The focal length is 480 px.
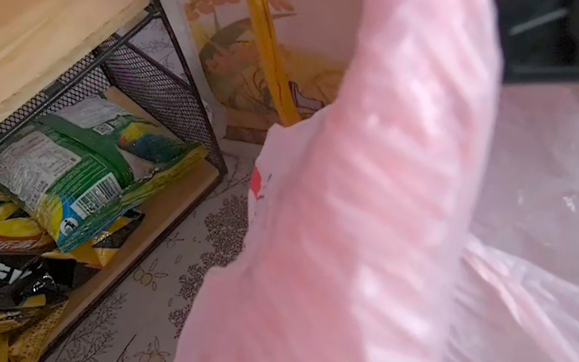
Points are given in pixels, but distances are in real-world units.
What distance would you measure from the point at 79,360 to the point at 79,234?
0.092 meters

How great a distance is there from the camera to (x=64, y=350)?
346 mm

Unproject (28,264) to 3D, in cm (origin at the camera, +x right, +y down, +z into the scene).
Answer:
(-16.8, 5.1, 30.5)

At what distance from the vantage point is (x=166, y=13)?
287mm

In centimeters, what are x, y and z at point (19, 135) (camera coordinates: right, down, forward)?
(-20.6, -3.2, 36.6)

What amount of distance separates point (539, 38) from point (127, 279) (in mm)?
352

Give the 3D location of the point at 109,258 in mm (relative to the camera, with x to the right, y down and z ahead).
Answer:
(-131, 53, 345)

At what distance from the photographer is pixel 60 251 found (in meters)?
0.308

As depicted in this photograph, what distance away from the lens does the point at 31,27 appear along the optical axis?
271 millimetres

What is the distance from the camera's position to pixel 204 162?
398 millimetres

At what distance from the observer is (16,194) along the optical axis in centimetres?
34.1

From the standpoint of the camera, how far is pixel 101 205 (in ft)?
1.077

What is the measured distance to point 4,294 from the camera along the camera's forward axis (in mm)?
271

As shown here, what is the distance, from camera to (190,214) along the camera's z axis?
392 mm
